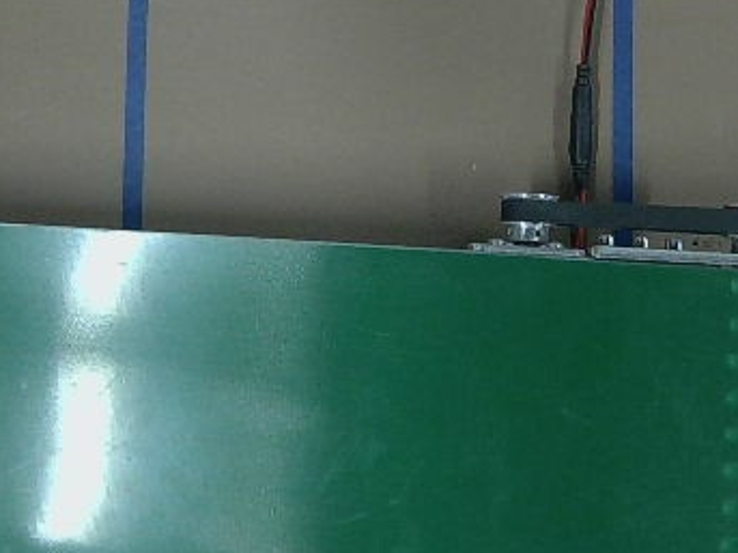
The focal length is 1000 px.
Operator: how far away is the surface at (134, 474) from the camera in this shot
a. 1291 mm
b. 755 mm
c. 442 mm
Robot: c. 442 mm
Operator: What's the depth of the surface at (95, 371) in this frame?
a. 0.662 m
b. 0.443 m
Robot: b. 0.443 m
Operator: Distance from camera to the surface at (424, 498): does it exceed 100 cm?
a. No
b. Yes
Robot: a. No
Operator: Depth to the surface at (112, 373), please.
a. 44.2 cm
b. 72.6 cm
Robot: a. 44.2 cm
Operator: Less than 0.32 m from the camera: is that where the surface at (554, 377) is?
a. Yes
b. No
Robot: b. No
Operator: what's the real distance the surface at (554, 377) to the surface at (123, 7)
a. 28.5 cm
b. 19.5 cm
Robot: a. 28.5 cm
